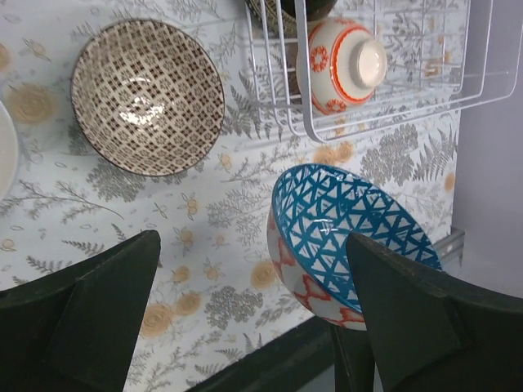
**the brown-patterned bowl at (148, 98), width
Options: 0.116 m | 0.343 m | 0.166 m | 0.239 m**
0.116 m

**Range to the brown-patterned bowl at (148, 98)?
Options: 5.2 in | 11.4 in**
11.4 in

